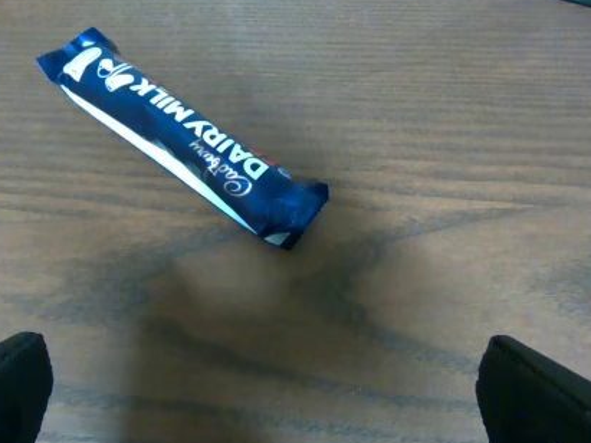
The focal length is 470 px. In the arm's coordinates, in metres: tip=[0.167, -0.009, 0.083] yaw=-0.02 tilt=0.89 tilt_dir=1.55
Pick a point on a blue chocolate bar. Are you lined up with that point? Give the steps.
Blue chocolate bar: at (275, 203)
Going straight down, the gripper lands at: (256, 384)
Error right in the picture ≈ 0.007 m
Error up in the picture ≈ 0.068 m
Picture right, in the arm's axes = (cos(yaw), sin(yaw)) = (cos(-0.02), sin(-0.02)) = (1.000, -0.020)
Picture up, in the arm's axes = (-sin(yaw), cos(yaw)) = (0.020, 1.000)
Move = error right × picture right + error up × picture up = 0.007 × (1.000, -0.020) + 0.068 × (0.020, 1.000) = (0.008, 0.068) m
New position = tip + move = (0.167, -0.009) + (0.008, 0.068) = (0.175, 0.059) m
Length of the move = √(0.008² + 0.068²) = 0.068 m
Lined up (within 0.02 m)? 0.068 ≥ 0.02, so no
